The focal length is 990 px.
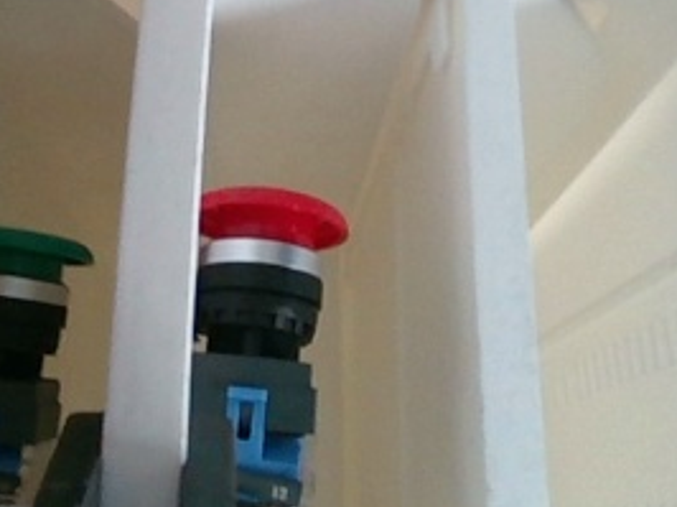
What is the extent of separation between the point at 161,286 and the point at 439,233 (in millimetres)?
108

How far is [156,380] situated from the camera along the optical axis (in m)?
0.15

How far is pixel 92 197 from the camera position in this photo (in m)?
0.35

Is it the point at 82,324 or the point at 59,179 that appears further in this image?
the point at 59,179

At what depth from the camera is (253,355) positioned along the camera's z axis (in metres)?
0.22

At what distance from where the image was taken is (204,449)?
0.493ft

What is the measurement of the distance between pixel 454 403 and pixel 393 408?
2.38 inches

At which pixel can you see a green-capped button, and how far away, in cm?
(8, 352), 24.9 cm

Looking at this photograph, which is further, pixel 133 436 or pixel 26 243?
pixel 26 243

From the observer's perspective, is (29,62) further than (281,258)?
Yes

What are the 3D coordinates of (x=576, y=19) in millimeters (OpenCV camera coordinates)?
(63, -63, 268)

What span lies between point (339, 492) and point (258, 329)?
14.3cm

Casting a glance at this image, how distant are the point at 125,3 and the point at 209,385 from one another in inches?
4.31

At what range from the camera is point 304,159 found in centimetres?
31.2

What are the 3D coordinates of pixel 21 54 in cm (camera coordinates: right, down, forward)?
(-9.0, -5.6, 26.8)

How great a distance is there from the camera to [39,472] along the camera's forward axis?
25.3 cm

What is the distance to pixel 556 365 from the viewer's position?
0.37 metres

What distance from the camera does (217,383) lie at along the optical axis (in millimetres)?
214
